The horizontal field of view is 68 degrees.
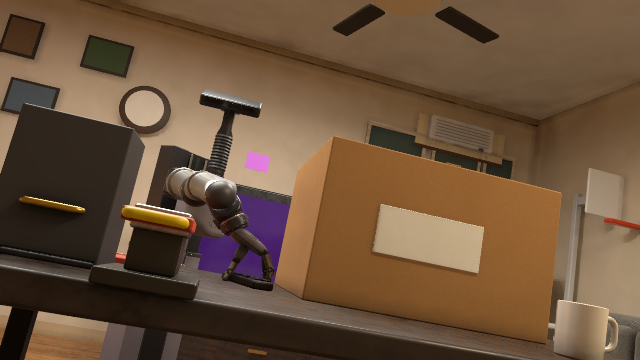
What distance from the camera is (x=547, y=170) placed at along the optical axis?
175.09 inches

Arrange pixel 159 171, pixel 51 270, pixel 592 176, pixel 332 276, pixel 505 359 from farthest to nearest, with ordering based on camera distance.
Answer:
pixel 592 176, pixel 159 171, pixel 332 276, pixel 505 359, pixel 51 270

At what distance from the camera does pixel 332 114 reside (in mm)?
4312

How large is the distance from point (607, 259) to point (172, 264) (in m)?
3.787

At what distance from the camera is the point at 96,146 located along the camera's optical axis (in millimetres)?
721

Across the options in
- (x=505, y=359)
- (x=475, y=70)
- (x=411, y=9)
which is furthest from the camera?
(x=475, y=70)

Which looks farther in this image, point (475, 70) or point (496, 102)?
point (496, 102)

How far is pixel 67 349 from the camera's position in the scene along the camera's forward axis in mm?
3287

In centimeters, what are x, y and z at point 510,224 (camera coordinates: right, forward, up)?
(42.0, 105.4, -9.8)

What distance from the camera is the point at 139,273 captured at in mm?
555

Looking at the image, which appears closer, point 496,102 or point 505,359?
point 505,359

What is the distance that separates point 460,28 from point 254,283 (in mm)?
2239

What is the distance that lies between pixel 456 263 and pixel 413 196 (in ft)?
0.550

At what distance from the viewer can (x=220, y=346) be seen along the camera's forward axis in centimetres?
300.0

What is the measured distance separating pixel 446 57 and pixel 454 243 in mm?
3133

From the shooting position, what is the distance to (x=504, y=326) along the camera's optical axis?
3.338ft

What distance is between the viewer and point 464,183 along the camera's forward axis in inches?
41.10

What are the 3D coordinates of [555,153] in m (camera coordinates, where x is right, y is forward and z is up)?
(2.162, 4.391, 0.243)

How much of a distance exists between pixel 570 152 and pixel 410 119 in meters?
1.417

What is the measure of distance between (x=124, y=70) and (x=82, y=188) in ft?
11.776

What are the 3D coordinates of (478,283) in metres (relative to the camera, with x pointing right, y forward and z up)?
(0.337, 1.018, -0.220)

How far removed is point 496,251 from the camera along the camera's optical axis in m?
1.038

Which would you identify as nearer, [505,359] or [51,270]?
[51,270]
